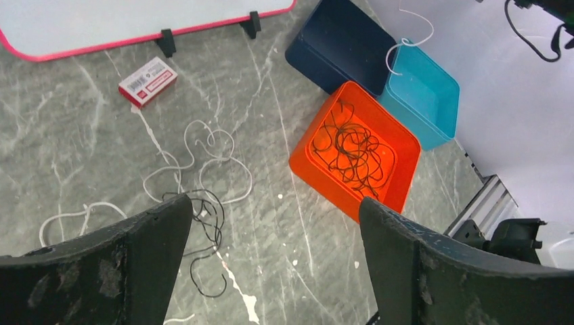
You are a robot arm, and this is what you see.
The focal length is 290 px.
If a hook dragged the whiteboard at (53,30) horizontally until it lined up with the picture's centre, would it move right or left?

right

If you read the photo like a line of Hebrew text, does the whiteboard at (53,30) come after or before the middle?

after

